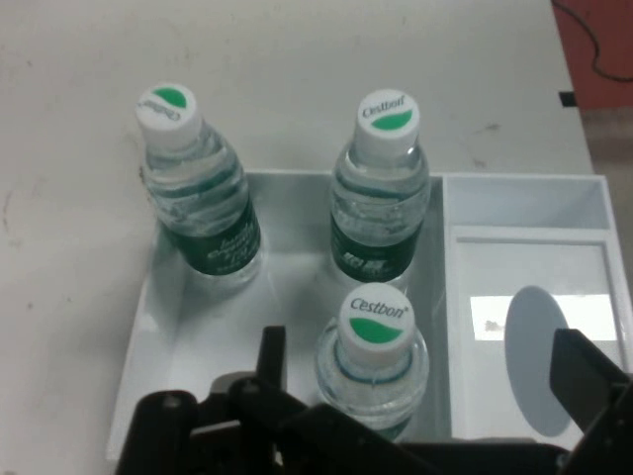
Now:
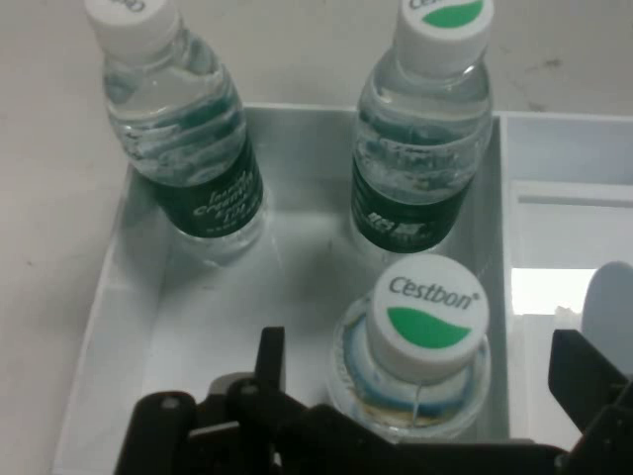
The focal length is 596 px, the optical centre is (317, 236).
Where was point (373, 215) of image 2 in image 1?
[347, 254]
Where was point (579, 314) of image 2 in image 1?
[502, 327]
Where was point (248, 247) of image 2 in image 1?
[249, 282]
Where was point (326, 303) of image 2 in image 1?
[313, 326]
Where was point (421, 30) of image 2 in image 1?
[371, 131]
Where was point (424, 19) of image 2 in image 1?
[373, 124]
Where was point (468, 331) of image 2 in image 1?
[401, 331]
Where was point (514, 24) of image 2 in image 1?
[461, 95]
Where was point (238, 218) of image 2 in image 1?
[242, 259]
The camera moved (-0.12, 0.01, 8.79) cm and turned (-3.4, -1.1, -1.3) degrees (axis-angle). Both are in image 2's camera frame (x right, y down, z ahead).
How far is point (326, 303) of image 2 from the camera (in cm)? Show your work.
Match in image 1: (313, 326)
Lens distortion: small
Without the rotation = (313, 326) rotated by (3.4, 1.1, 1.3) degrees = (323, 290)
Parallax in y = 290 - 303 = -13 px
Pixels from centre = 290 - 236 = 54 px
Depth = (focal length · move down - pixels from centre · move ahead) / parallax = (596 · 0.01 - 54 · 8.79) / (-13) = (5.96 - 474.66) / (-13) = -468.7 / (-13) = 36.1 cm
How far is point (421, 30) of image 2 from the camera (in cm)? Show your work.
Match in image 1: (371, 131)
Lens distortion: small
Without the rotation = (371, 131) rotated by (3.4, 1.1, 1.3) degrees = (386, 95)
Parallax in y = 95 - 30 = 65 px
Pixels from centre = 95 - 236 = -141 px
Depth = (focal length · move down - pixels from centre · move ahead) / parallax = (596 · 0.01 - (-141) · 8.79) / 65 = (5.96 - (-1239.39)) / 65 = 1245.35 / 65 = 19.2 cm
